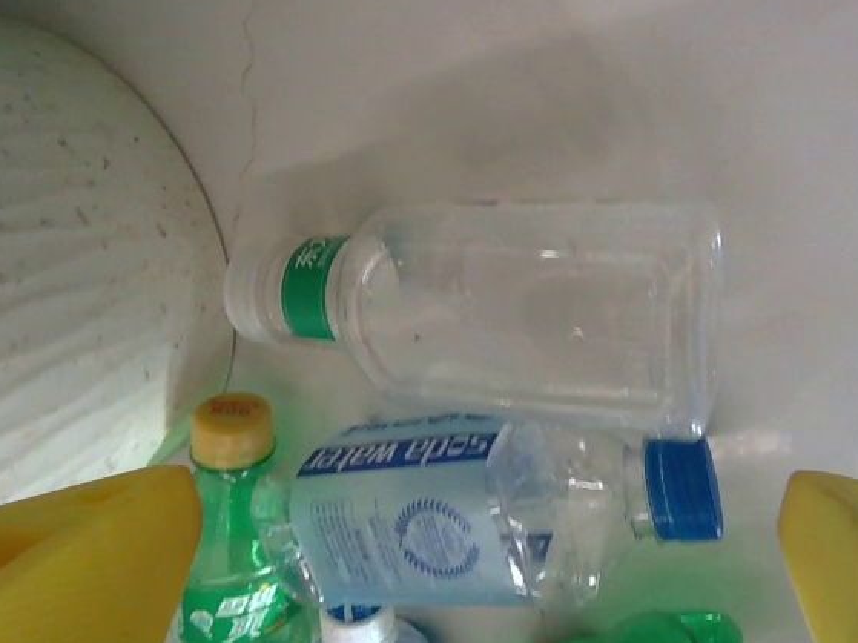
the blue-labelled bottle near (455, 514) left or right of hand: Left
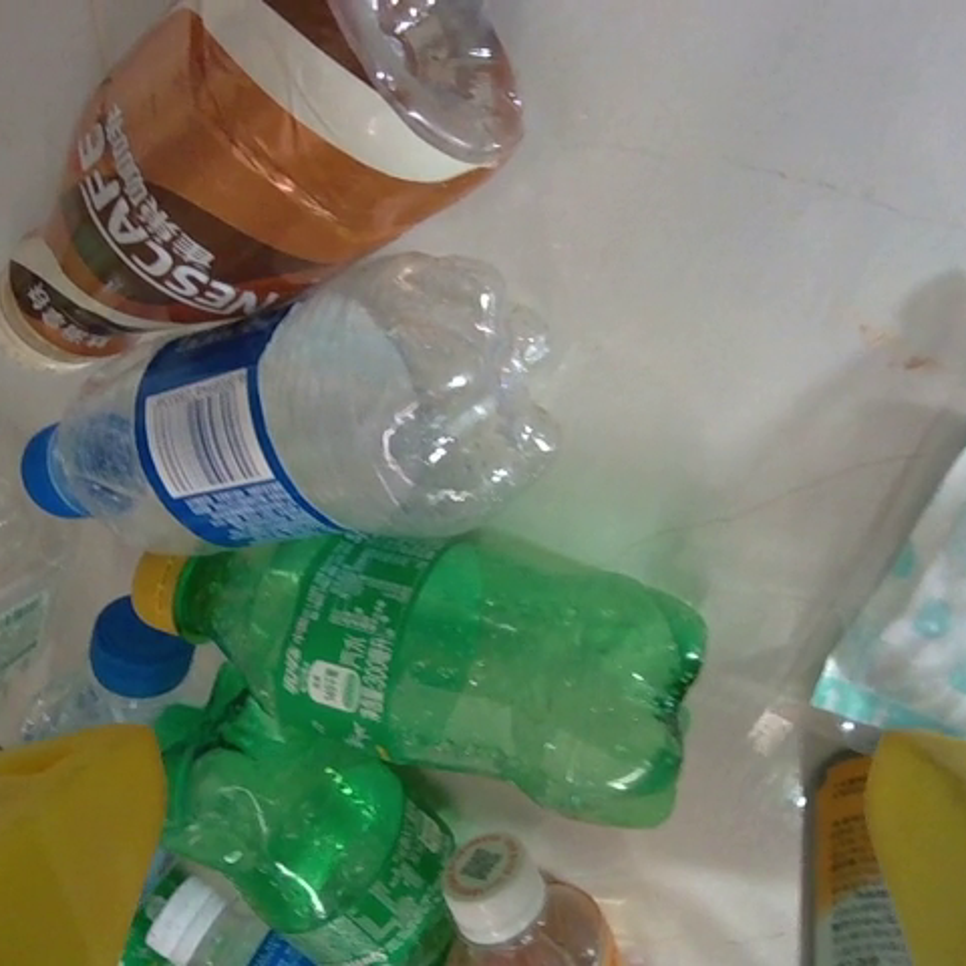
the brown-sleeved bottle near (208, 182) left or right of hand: Left
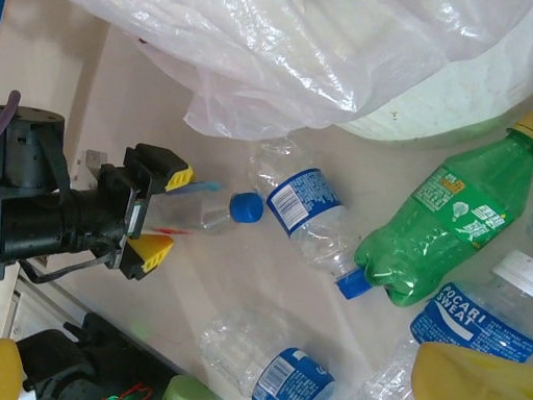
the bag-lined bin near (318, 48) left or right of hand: Right
